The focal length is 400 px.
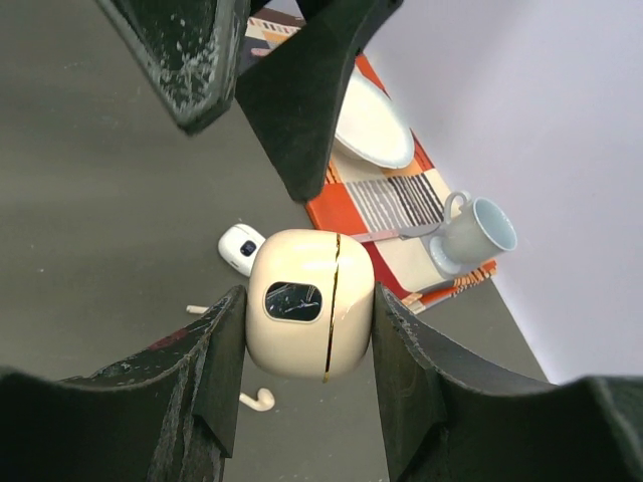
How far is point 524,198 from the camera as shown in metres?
0.63

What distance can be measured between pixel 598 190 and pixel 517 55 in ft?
0.80

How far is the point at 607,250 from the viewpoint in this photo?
21.84 inches

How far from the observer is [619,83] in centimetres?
52.6

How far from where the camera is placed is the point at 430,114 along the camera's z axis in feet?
2.44

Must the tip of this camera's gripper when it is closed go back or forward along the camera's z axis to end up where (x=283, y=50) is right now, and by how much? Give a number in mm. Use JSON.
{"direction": "forward", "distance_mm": 44}

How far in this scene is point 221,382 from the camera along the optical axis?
0.10 m

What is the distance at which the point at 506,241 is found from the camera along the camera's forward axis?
54.4cm

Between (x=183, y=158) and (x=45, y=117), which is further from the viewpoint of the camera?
(x=183, y=158)

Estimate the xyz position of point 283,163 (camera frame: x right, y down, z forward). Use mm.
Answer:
(-18, -38, 185)

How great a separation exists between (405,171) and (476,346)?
29.5cm

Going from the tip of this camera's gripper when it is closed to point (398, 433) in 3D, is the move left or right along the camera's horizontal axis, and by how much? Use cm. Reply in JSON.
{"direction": "right", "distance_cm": 2.3}

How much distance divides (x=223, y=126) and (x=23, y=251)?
0.26 m

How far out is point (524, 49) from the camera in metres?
0.61

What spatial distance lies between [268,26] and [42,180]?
0.47m

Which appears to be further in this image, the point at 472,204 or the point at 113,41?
the point at 472,204

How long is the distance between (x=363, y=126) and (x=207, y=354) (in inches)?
23.27

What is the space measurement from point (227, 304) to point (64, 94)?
14.85 inches

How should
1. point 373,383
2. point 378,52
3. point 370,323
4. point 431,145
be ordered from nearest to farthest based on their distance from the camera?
point 370,323 → point 373,383 → point 431,145 → point 378,52

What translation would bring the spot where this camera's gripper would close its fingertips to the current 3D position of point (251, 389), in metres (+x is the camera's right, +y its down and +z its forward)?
(-0.057, 0.105, 0.191)

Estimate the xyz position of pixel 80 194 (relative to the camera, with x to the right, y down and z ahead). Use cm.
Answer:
(-21.0, -4.4, 34.0)

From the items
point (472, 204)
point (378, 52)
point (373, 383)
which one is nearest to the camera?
point (373, 383)

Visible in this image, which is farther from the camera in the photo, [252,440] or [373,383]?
[373,383]

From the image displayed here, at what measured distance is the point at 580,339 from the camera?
59.2 cm

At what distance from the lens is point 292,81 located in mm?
189

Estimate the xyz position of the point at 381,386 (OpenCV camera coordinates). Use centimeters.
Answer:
(1.8, 4.4, 12.1)

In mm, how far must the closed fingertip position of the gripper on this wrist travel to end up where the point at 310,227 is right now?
332
